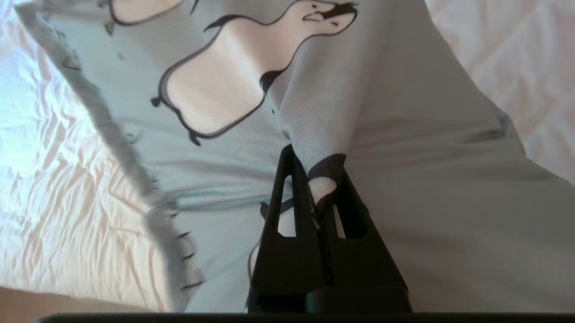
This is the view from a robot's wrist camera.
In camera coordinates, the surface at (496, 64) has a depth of forty-three centimetres.
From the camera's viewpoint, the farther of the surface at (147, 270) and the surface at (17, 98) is the surface at (17, 98).
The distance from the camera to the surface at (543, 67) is forty centimetres.
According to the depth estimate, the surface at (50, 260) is sixty-nine centimetres from the camera.
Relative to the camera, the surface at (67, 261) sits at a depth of sixty-seven centimetres.
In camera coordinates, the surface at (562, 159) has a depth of thirty-seven centimetres.
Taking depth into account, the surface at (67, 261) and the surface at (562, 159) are ninety-four centimetres apart.
